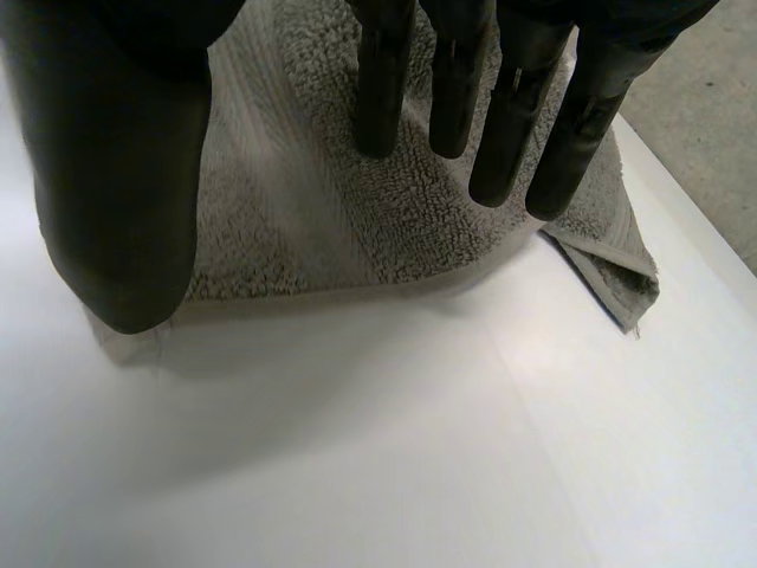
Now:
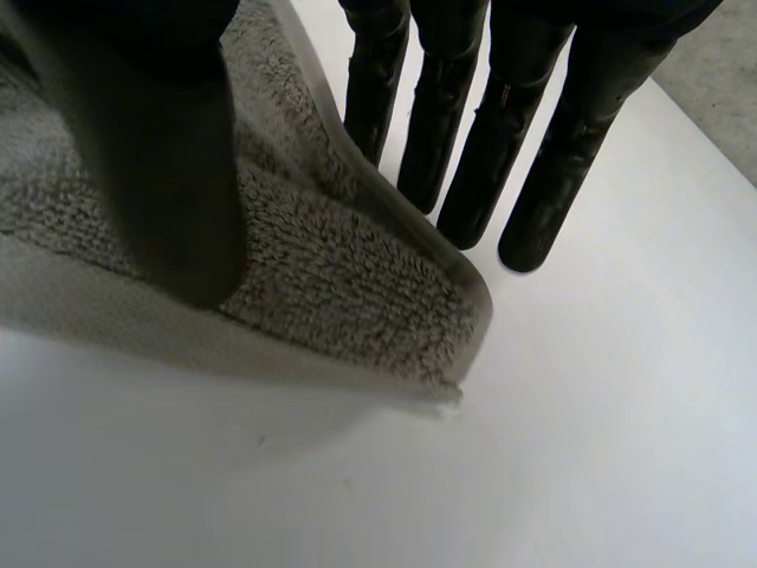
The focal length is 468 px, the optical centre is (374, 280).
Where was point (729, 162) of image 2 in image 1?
out of view
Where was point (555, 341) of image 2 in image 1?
out of view
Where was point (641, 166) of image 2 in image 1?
out of view
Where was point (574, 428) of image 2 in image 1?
out of view
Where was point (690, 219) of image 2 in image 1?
out of view
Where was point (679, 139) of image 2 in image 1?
out of view
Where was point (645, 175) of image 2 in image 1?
out of view
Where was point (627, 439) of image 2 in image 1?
out of view
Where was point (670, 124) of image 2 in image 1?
out of view
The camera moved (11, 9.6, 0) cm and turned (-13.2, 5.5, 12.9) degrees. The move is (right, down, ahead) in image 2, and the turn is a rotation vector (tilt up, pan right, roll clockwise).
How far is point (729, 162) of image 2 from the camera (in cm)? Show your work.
Match in image 1: out of view, so can't triangulate
Depth ≈ 50.7 cm
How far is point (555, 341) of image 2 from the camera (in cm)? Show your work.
Match in image 1: out of view, so can't triangulate
Depth ≈ 19.3 cm
